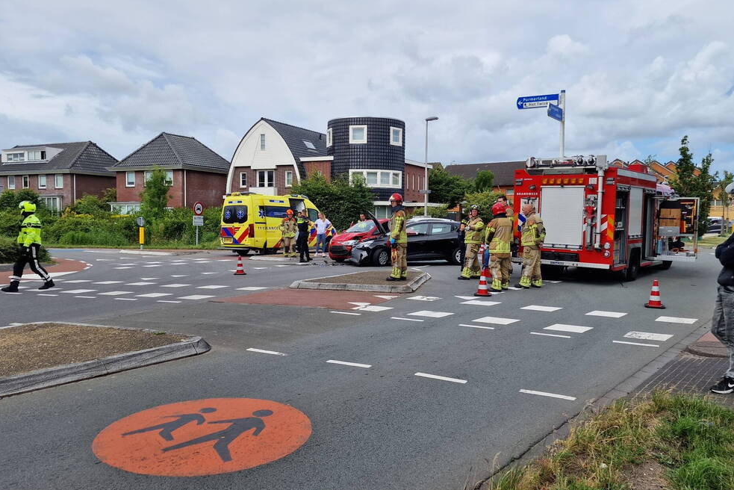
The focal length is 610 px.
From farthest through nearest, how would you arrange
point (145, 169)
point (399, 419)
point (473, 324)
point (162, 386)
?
point (145, 169) > point (473, 324) > point (162, 386) > point (399, 419)

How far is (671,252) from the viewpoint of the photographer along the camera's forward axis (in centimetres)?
1619

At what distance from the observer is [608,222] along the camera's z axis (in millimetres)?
13124

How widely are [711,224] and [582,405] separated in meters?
65.7

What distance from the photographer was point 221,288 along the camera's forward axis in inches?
520

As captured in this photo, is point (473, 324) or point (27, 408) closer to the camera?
point (27, 408)

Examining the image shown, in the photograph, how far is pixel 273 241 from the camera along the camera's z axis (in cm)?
2463

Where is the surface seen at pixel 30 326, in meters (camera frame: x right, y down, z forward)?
(-4.34, 1.05, 7.82)

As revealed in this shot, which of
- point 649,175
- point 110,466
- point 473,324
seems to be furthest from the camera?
point 649,175

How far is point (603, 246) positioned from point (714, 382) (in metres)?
7.87

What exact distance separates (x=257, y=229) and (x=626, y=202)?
14359 mm

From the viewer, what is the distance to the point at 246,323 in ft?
28.3

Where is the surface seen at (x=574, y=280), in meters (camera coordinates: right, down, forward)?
(4.96, 0.85, 14.46)

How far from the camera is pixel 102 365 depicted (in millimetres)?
5912

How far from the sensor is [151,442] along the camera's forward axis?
4111 millimetres

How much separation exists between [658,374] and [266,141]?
42367mm

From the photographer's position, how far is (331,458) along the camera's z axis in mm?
3901

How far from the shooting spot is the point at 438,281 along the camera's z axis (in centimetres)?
1421

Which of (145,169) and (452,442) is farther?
(145,169)

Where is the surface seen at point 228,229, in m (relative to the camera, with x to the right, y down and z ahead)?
(-5.47, -0.61, 24.00)

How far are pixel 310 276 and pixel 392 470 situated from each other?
1166cm

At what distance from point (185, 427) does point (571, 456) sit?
2.66m
